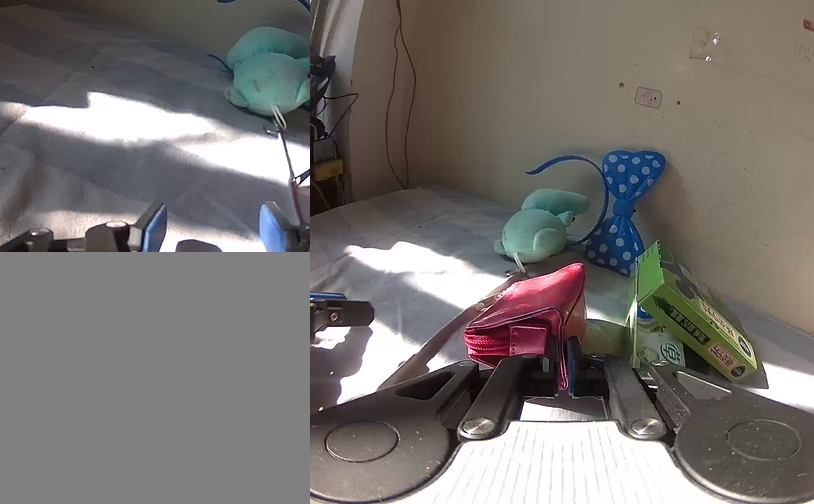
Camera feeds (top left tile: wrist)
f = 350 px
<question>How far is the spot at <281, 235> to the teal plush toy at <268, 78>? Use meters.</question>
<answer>0.221 meters</answer>
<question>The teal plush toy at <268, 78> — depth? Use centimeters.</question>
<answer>30.0 centimeters</answer>
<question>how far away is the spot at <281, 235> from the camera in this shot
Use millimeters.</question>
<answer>103 millimeters</answer>
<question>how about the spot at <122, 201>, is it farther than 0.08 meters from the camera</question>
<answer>yes</answer>
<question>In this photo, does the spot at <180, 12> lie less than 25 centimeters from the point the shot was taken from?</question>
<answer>no</answer>
